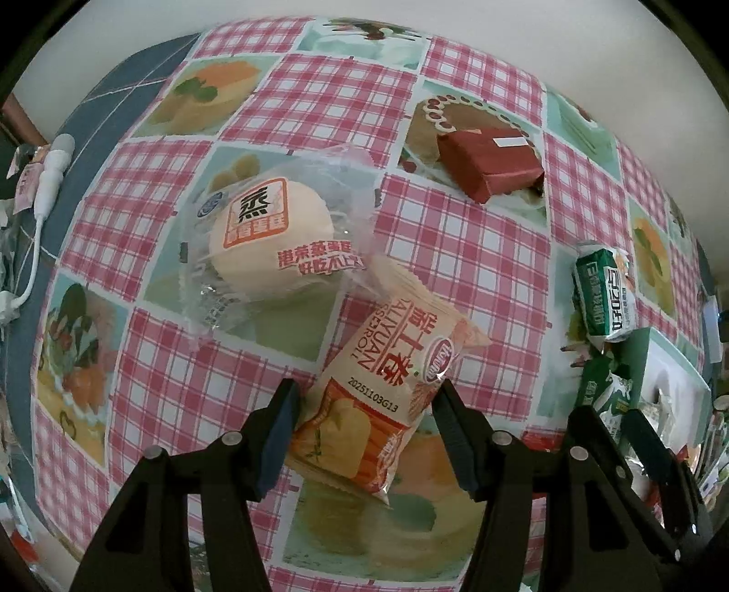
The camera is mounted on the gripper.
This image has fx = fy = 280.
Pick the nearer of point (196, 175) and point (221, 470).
point (221, 470)
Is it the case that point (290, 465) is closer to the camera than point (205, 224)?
yes
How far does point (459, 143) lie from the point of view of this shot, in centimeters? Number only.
13.9
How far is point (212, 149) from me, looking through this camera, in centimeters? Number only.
15.2
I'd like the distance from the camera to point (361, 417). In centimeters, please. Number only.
9.9
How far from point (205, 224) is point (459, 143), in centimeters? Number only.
15.9
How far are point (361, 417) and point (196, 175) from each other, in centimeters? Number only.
17.9
